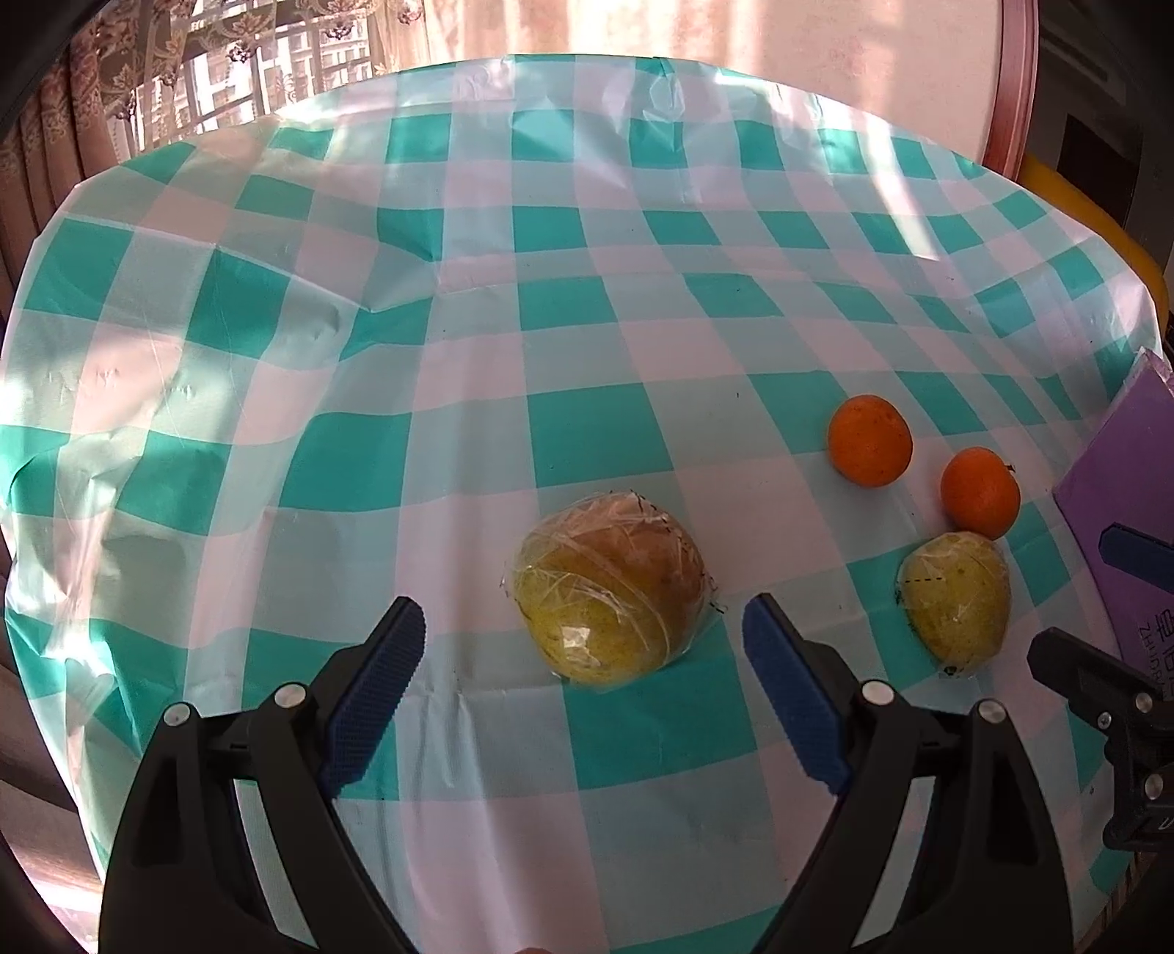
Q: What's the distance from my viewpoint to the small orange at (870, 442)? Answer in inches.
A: Roughly 6.2 in
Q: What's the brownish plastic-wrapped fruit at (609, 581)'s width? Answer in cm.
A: Roughly 5.7 cm
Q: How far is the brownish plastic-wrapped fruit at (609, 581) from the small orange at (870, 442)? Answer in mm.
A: Roughly 123 mm
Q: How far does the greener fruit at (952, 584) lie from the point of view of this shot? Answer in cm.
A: Roughly 12.2 cm
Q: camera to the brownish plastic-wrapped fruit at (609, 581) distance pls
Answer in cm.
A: Roughly 11.9 cm
